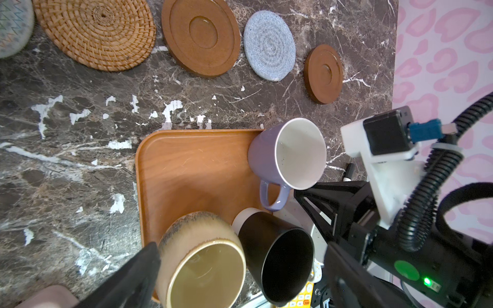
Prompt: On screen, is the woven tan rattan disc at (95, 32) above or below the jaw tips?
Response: In the frame, the woven tan rattan disc at (95, 32) is above the jaw tips.

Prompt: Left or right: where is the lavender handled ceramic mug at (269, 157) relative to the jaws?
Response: right

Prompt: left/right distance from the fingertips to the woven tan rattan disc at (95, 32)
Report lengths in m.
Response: That's 0.155 meters left.

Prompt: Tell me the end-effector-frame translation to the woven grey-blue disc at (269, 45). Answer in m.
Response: You'd move 0.053 meters right, 0.111 meters up and 0.276 meters forward.

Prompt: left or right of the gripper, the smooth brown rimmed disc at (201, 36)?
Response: Left, as far as I can tell.

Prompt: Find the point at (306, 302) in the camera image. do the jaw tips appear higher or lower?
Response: The jaw tips are higher in the camera image.

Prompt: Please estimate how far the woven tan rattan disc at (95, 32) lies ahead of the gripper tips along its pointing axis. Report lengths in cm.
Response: Looks like 16.5 centimeters.

